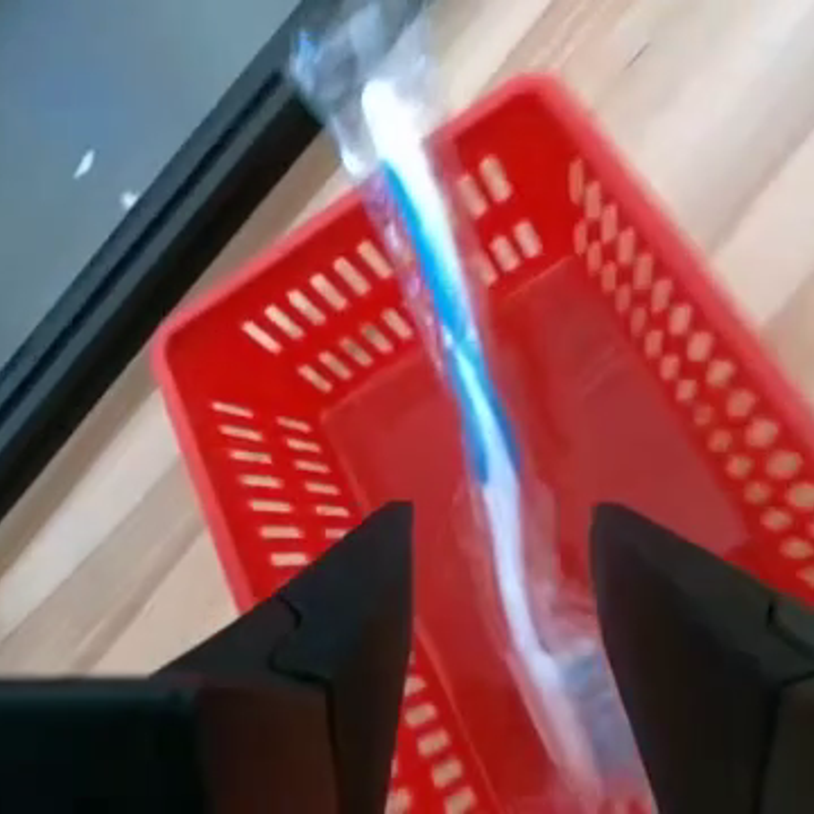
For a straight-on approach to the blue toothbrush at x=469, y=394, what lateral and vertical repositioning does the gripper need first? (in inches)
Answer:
That's 0.2 inches left and 0.3 inches up.
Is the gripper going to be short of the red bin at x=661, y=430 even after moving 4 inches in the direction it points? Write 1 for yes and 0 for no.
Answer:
0
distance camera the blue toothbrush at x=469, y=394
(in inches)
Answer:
It's about 6.1 inches away.
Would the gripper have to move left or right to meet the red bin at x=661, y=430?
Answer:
right
